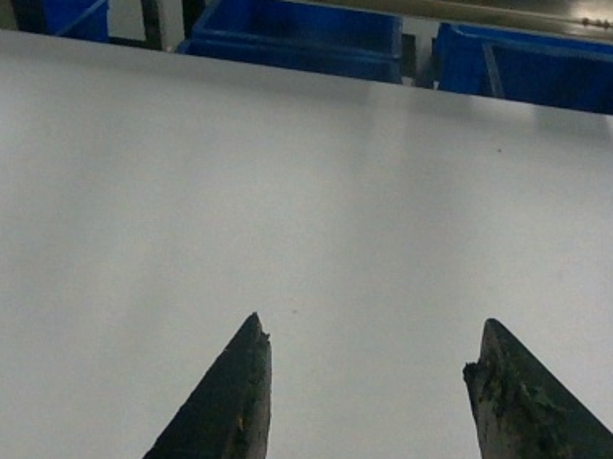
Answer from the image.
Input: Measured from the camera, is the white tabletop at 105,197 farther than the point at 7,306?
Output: yep
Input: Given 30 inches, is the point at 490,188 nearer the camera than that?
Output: yep
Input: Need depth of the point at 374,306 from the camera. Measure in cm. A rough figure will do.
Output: about 38 centimeters
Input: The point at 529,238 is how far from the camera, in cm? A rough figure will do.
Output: about 42 centimeters
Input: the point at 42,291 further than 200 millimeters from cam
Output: yep
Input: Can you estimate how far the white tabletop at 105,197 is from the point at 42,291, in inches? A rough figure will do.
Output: about 3 inches
